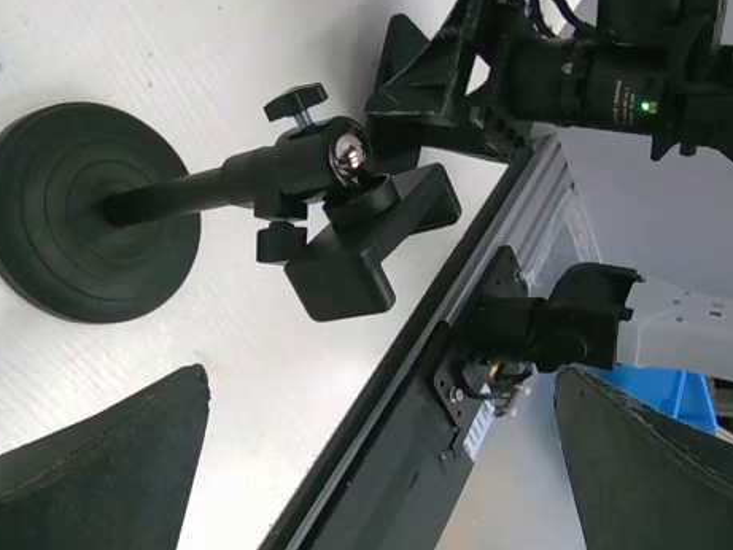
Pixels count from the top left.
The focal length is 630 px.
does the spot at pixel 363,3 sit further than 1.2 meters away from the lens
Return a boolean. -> False
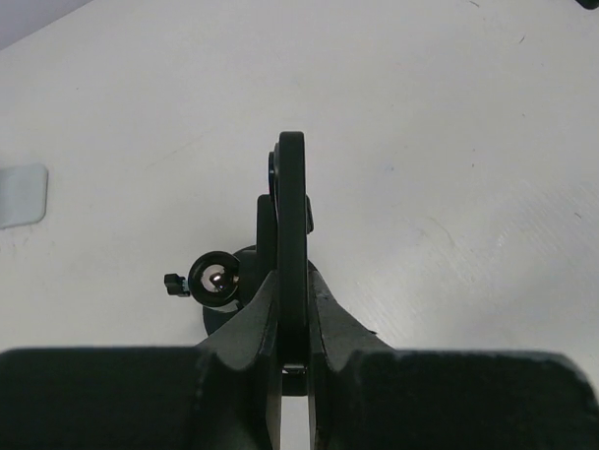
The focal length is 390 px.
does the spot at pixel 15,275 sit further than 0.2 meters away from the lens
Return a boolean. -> True
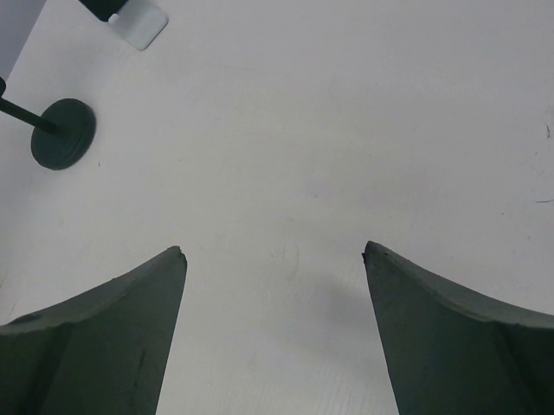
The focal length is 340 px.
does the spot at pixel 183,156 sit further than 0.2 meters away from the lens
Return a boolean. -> True
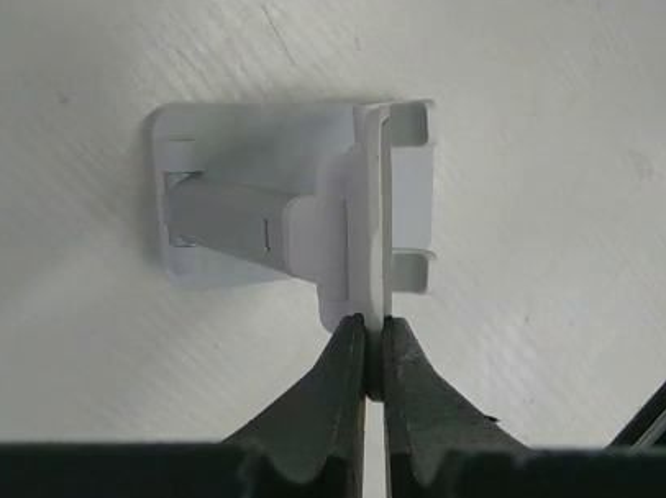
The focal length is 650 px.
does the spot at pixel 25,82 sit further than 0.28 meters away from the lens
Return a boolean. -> False
